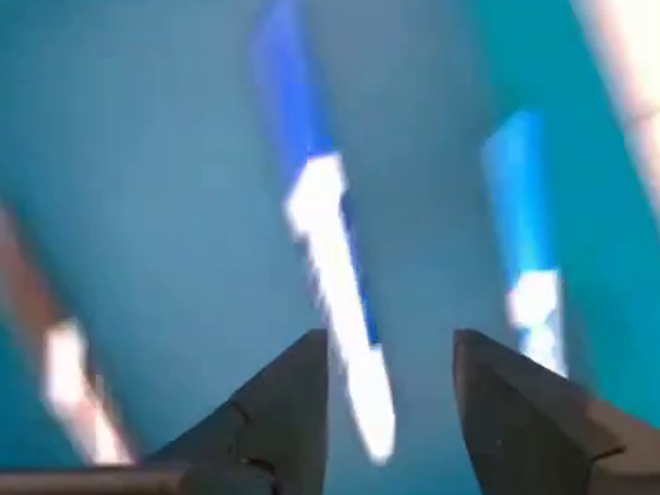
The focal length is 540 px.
Figure out the three-component gripper-frame offset to the blue-and-white marker at (317, 183). Left: 0.7 inches, up: 0.7 inches and forward: 2.9 inches
